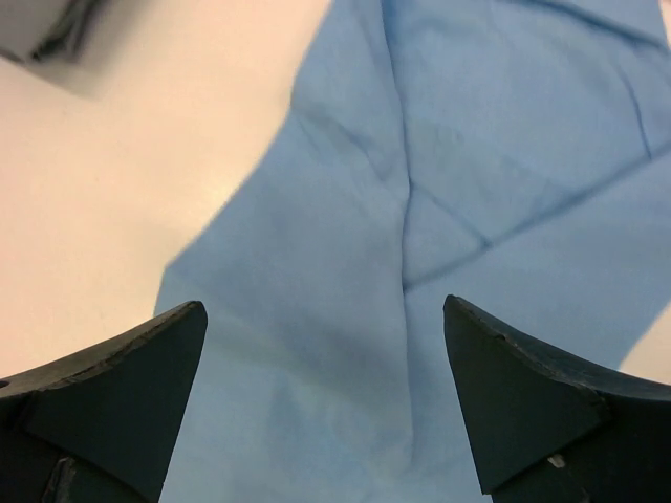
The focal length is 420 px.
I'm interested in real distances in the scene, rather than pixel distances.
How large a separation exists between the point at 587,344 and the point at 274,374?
0.189 meters

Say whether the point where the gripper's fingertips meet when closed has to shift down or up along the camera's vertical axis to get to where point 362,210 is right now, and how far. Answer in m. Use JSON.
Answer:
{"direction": "up", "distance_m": 0.045}

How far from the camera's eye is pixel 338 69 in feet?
0.920

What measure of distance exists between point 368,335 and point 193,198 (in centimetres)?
15.3

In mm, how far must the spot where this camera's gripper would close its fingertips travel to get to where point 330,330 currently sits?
116

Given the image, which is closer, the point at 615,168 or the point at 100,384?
the point at 100,384

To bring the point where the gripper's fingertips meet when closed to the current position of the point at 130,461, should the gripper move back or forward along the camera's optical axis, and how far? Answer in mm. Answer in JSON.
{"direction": "back", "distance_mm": 54}

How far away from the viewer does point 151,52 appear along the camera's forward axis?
30.4cm

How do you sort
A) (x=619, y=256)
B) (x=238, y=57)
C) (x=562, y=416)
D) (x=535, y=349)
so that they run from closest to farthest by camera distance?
1. (x=562, y=416)
2. (x=535, y=349)
3. (x=619, y=256)
4. (x=238, y=57)

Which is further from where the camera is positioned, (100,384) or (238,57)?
(238,57)

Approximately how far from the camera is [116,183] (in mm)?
298

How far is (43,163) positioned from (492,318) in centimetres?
33.5

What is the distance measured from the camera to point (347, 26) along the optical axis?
11.11 inches

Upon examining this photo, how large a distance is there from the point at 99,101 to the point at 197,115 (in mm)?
80

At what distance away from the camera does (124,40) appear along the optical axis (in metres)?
0.307

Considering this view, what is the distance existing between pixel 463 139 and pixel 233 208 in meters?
0.160

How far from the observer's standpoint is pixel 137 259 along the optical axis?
0.291 meters

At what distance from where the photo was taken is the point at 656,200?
24.6cm

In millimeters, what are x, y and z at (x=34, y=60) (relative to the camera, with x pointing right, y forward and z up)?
(-232, 316, 145)

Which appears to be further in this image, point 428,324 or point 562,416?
point 428,324

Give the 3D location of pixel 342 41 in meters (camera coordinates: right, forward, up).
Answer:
(0.004, 0.282, 0.142)

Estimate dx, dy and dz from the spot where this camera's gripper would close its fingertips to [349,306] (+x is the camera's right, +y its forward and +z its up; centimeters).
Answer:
(1.3, 11.4, -1.7)

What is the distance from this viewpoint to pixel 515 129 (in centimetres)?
26.3

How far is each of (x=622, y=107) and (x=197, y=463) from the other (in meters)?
0.346

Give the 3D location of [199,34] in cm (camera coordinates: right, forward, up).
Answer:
(-10.0, 30.0, 15.7)

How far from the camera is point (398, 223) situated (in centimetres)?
26.6

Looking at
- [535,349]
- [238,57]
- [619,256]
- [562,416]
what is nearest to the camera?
[562,416]
